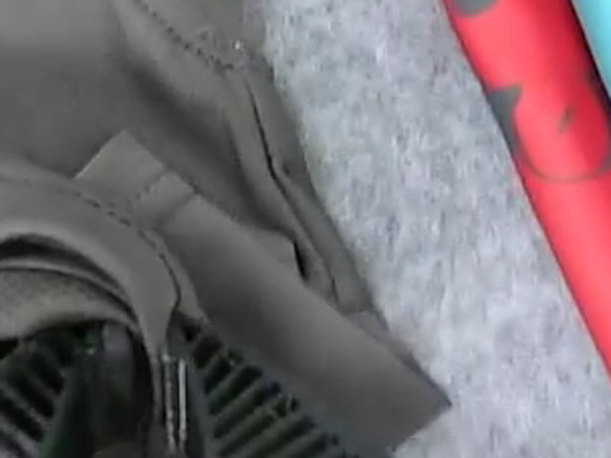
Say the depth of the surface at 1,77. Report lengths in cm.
16.2 centimeters
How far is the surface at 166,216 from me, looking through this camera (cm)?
16.6 centimeters
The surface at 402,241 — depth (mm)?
205 millimeters
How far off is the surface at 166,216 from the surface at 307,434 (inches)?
2.9 inches
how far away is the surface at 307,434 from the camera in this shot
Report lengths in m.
0.100 meters
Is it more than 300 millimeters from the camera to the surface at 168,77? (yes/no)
no
